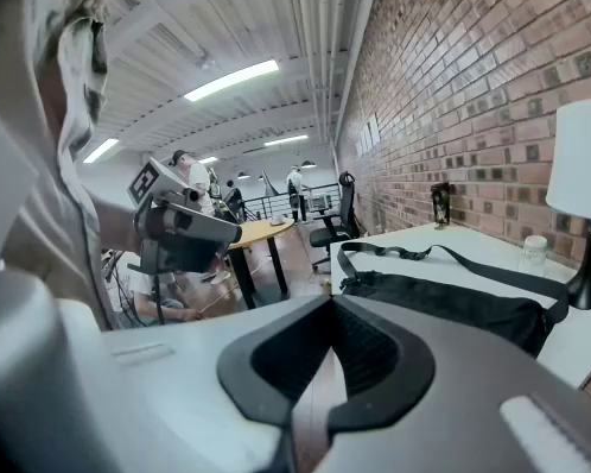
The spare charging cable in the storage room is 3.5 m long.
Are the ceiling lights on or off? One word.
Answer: On
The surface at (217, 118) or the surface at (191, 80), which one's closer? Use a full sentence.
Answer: Of the surface at (191, 80) and the surface at (217, 118), the camera is closer to the surface at (191, 80).
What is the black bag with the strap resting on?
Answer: It's lying on the white table by the brick wall.
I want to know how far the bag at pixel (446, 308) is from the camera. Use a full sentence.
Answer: In this image, the depth of the bag at pixel (446, 308) is roughly 0.2 m.
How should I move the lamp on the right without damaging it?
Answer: Hold it by the dark base or stem and keep it upright, without squeezing the shade.
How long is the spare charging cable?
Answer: 3.5 m
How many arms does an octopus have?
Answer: Eight arms
